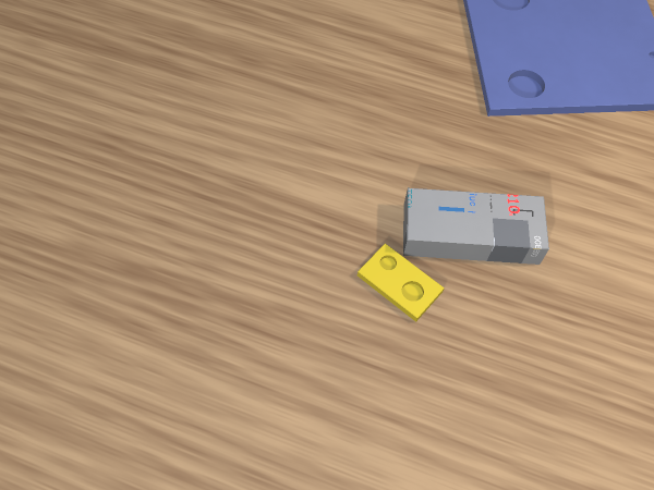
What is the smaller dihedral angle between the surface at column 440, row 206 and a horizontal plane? 0°
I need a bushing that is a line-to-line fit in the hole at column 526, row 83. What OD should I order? 0.035 meters
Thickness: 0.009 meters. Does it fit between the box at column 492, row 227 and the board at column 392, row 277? no
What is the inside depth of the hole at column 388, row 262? 0.005 meters
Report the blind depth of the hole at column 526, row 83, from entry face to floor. 0.009 meters
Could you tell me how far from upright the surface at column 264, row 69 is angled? 90°
